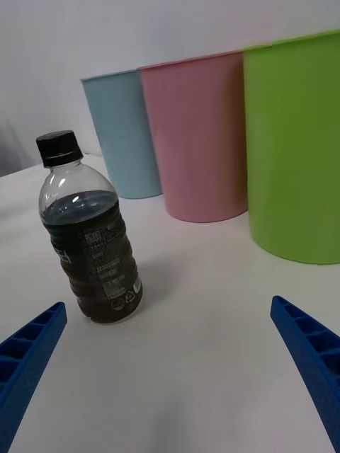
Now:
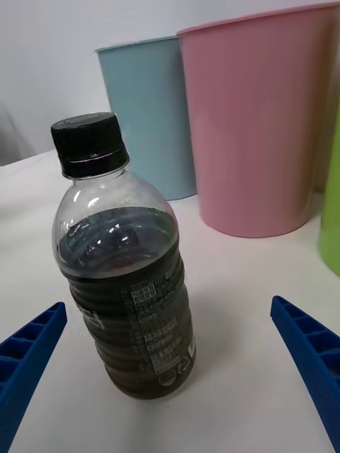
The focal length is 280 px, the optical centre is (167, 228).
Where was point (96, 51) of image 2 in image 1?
[81, 80]
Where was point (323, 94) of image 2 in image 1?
[241, 112]
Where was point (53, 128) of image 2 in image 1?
[37, 140]
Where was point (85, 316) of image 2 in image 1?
[60, 257]
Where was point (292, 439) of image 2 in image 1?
[195, 338]
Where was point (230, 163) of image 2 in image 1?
[179, 164]
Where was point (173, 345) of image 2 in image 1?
[119, 279]
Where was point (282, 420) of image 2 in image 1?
[191, 328]
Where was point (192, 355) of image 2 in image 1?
[137, 292]
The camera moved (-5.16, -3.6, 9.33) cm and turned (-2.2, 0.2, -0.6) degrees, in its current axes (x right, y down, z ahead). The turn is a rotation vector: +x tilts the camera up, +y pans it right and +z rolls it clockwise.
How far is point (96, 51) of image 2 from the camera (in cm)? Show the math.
Same point in image 1: (81, 80)
Lens distortion: too large to triangulate
Depth by eye ≈ 36.0 cm
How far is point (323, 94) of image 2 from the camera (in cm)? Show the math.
Same point in image 1: (241, 112)
Lens distortion: small
With the camera's turn undone = (241, 112) rotated by (2.2, -0.2, 0.6) degrees = (242, 100)
Parallax in x = 242 − 323 = -81 px
Pixels from centre = 242 − 167 = 75 px
Depth = (focal length × move right − pixels from centre × move ahead) ÷ parallax = (280 × (-5.16) − 75 × 9.33) ÷ (-81) = (-1444.8 − 699.75) ÷ (-81) = -2144.55 ÷ (-81) = 26.5 cm
